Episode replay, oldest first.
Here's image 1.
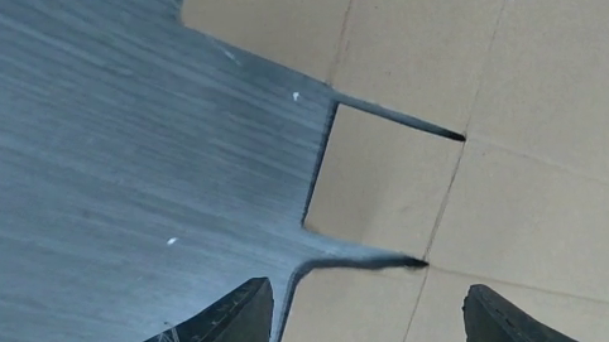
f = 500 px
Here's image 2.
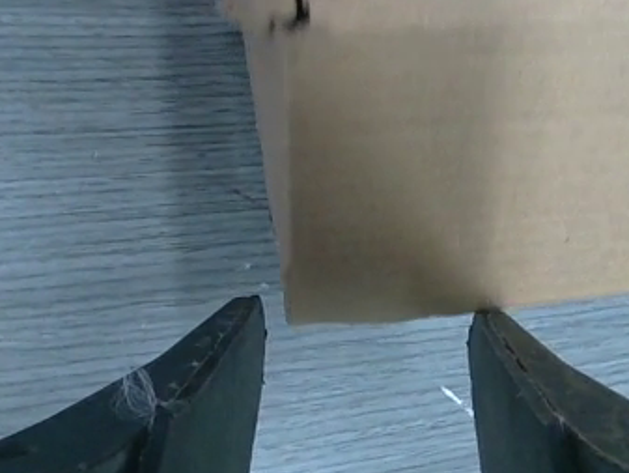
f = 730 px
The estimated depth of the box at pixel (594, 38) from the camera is 11.9 cm.
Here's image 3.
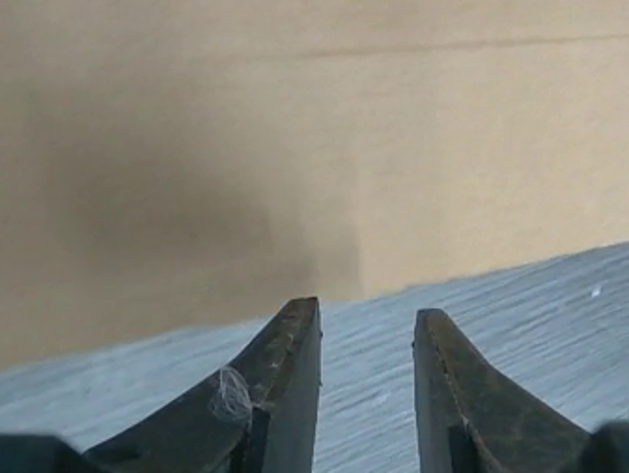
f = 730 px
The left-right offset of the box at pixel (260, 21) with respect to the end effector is 2.0 cm left.
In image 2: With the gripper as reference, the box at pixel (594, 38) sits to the right.
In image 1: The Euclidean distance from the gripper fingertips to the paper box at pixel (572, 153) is 16.0 cm.
